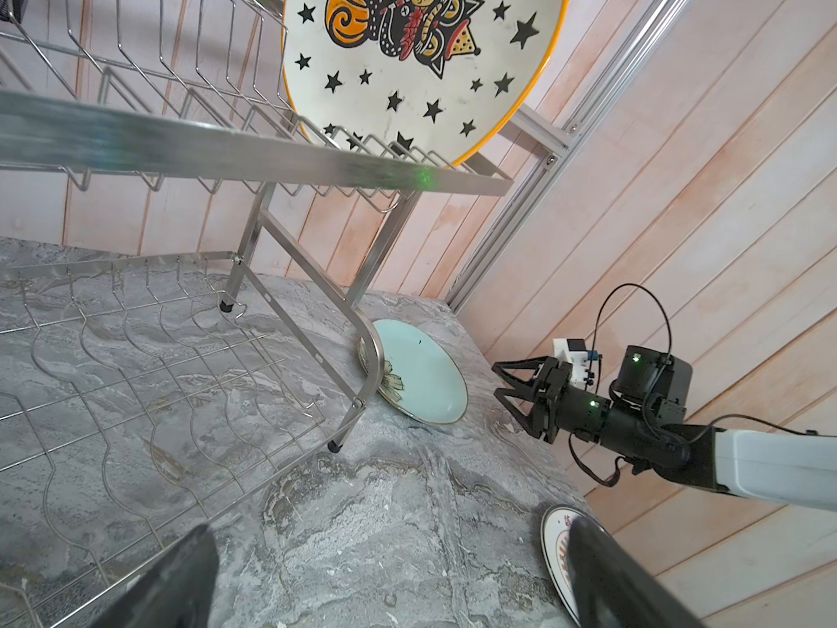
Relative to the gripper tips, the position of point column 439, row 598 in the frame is lower.
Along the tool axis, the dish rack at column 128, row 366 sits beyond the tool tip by 266 mm.
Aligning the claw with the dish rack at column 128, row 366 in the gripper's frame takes 265 mm left and 132 mm down.
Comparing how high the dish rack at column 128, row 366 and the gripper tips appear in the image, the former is higher.
